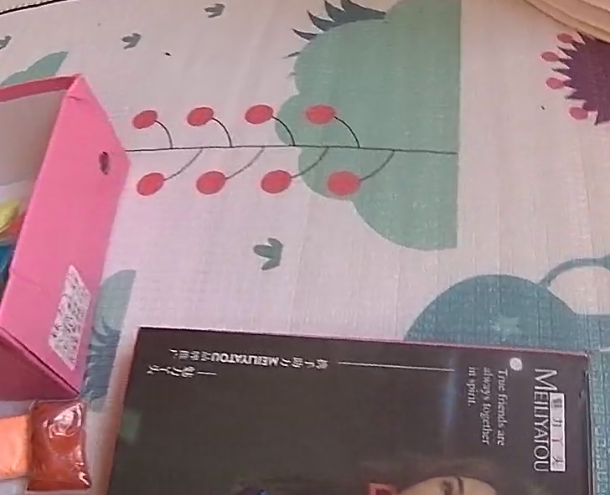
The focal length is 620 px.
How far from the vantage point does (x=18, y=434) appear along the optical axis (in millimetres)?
386

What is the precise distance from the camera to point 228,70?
1.853ft

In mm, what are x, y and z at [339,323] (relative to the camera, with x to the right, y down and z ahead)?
(23, 50, 413)

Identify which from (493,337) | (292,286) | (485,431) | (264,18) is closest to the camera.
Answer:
(485,431)

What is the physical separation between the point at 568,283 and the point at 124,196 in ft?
1.150

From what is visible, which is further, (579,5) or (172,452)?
(579,5)

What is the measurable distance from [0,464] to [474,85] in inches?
18.80

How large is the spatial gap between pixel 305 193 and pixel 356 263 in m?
0.075

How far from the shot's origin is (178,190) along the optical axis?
1.618ft

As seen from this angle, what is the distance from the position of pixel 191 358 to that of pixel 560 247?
0.875 ft

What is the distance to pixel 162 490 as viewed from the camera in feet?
1.096

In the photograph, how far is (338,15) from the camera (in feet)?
1.949

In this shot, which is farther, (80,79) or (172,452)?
(80,79)

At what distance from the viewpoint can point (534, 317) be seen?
0.398m

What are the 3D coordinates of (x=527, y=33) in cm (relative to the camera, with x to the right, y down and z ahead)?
(20.4, -21.6, 55.7)

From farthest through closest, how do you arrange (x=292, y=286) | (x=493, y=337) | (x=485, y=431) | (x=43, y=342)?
(x=292, y=286)
(x=493, y=337)
(x=43, y=342)
(x=485, y=431)

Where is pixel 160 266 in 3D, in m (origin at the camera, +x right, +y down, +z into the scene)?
(-0.108, 0.012, 0.457)

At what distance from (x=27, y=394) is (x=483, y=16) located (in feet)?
1.709

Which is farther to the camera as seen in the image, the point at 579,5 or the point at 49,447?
the point at 579,5

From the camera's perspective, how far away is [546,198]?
1.475ft

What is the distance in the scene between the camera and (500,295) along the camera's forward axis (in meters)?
0.409

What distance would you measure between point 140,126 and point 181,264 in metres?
0.159

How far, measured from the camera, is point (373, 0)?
604mm
